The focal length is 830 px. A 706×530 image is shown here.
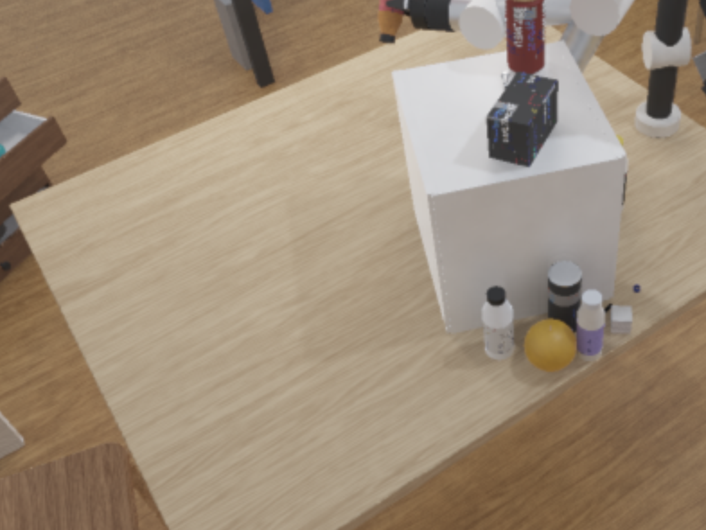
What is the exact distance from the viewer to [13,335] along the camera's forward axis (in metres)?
2.669

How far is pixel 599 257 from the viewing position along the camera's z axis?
4.267 ft

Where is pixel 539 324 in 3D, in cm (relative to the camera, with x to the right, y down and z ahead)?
(29.4, 9.3, 128.0)

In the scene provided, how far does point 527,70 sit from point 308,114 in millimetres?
675

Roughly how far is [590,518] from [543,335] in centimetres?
86.7

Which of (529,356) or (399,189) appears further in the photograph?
(399,189)

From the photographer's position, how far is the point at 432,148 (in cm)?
123.8

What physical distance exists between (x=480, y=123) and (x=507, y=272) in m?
0.235

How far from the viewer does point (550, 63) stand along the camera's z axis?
4.389ft

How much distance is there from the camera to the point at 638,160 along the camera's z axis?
63.10 inches

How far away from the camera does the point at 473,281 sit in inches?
51.30

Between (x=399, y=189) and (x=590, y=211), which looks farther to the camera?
(x=399, y=189)

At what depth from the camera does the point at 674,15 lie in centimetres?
145.6

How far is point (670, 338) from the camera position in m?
2.221

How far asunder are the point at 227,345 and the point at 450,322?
15.02 inches

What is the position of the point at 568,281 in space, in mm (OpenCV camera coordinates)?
(331, 24, 1248)
